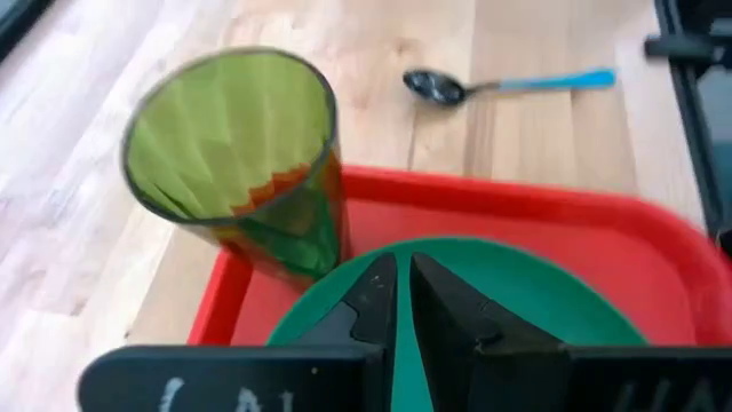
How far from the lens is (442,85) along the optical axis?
33.5 cm

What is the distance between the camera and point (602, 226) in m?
0.27

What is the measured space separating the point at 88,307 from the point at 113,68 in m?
0.28

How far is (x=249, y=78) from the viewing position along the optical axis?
0.18 metres

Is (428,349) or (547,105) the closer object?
(428,349)

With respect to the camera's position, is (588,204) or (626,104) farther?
(626,104)

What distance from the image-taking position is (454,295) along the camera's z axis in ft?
0.25

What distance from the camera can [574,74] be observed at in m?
0.35

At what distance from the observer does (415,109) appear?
34.5cm

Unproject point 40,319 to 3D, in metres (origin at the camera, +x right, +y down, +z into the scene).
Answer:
(-0.253, 0.085, 0.283)

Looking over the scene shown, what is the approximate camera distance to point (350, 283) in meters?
0.24

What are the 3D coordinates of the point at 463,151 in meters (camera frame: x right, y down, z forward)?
(0.081, -0.050, 0.319)

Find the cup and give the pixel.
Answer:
[235, 161]

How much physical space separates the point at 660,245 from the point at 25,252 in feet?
1.65

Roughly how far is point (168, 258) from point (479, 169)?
26.4cm

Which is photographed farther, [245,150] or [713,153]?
[713,153]

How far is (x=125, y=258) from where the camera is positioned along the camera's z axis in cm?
30.1

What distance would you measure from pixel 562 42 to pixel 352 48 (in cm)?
21.1
